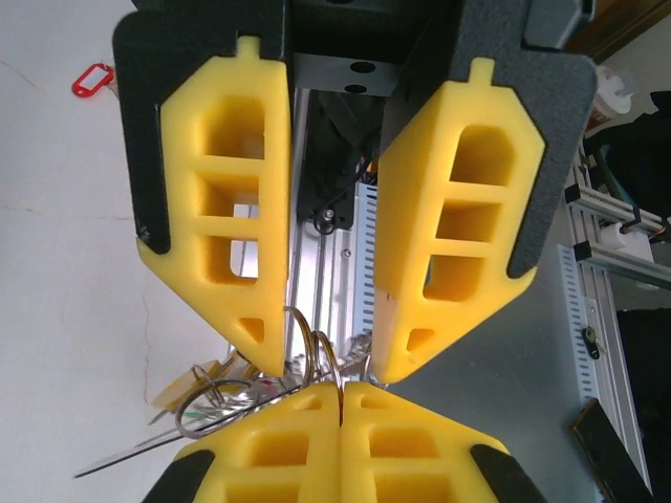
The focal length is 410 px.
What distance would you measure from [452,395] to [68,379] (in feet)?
1.321

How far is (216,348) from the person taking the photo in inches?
15.59

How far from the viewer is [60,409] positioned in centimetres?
32.8

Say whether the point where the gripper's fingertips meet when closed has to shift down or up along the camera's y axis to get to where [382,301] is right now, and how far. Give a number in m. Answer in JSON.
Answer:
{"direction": "up", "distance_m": 0.023}

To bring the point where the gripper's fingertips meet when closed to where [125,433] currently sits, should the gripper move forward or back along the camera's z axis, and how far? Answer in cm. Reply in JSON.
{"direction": "forward", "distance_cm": 24.9}

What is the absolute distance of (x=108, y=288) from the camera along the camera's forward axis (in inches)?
14.60

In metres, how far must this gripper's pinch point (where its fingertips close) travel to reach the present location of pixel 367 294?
0.398

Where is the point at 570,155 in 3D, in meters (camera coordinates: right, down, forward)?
(0.041, -0.017, 0.072)

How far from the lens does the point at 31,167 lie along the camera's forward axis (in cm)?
37.5

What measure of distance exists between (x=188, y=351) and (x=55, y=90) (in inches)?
11.45

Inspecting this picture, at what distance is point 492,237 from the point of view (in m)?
0.076

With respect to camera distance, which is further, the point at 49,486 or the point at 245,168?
the point at 49,486

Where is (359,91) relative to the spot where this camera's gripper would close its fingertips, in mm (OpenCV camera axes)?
(5, -81, 26)

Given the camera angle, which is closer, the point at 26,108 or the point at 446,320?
the point at 446,320

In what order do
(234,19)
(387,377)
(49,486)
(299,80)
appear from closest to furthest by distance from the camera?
(234,19), (387,377), (299,80), (49,486)

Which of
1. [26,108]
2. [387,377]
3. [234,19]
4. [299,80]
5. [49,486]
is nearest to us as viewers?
[234,19]

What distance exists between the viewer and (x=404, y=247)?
0.081 meters

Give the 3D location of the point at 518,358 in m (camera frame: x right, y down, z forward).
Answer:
(0.251, 0.149, 0.565)

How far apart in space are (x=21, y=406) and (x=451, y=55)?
0.396 meters

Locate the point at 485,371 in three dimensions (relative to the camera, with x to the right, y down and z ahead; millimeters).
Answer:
(195, 157, 534)

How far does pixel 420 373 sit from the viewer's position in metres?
0.488

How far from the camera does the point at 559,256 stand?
2.214 feet

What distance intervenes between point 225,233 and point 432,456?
5.3 centimetres

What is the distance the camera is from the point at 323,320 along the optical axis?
45.5 cm

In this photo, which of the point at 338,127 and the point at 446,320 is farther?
the point at 338,127

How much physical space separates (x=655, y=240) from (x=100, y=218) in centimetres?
97.1
